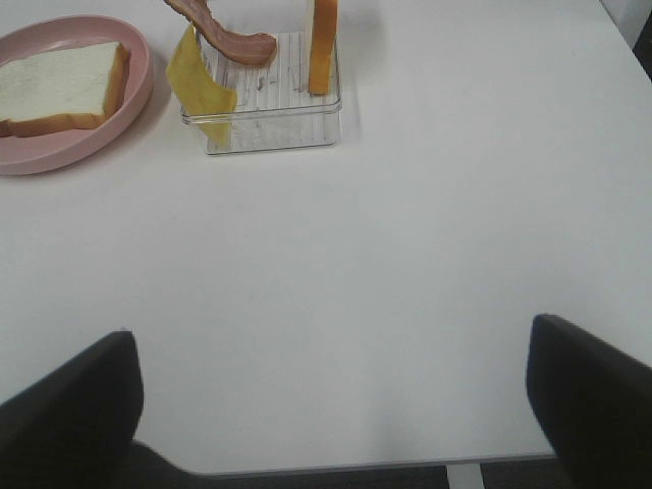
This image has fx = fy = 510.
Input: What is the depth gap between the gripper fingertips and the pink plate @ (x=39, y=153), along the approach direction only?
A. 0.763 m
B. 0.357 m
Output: B
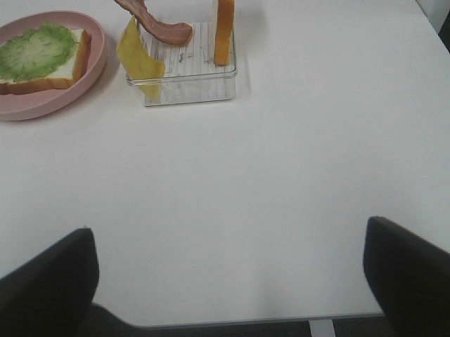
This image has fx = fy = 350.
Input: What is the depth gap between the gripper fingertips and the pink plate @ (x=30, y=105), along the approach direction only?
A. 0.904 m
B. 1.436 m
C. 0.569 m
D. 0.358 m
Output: D
